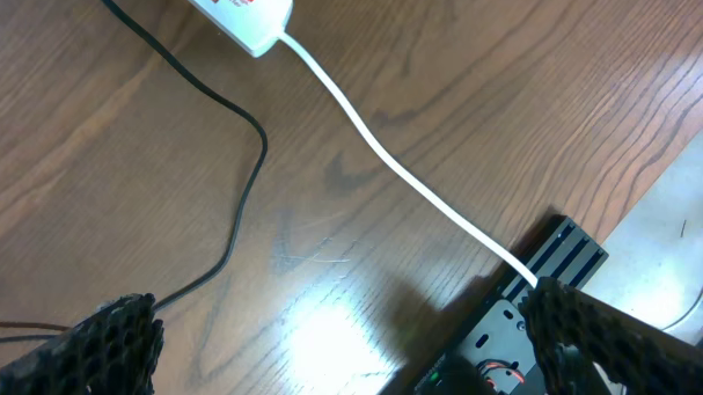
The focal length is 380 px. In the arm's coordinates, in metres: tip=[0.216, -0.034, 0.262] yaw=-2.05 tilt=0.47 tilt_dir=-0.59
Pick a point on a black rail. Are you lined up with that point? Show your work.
Black rail: pixel (558, 256)
Spot straight below the gripper: (315, 232)
Error right in the image ≈ 0.239 m
Error up in the image ≈ -0.022 m
Image right, in the arm's axes = (cos(yaw), sin(yaw)) = (cos(-2.05), sin(-2.05)) = (-0.461, -0.887)
Image up, in the arm's axes = (-sin(yaw), cos(yaw)) = (0.887, -0.461)
Move = error right * image right + error up * image up = 0.239 * (-0.461, -0.887) + (-0.022) * (0.887, -0.461) = (-0.130, -0.202) m
New position = tip + move = (0.216, -0.034) + (-0.130, -0.202) = (0.086, -0.236) m
Length of the move = sqrt((-0.130)^2 + (-0.202)^2) = 0.240 m
Lined up (within 0.02 m)? 0.240 >= 0.02, so no
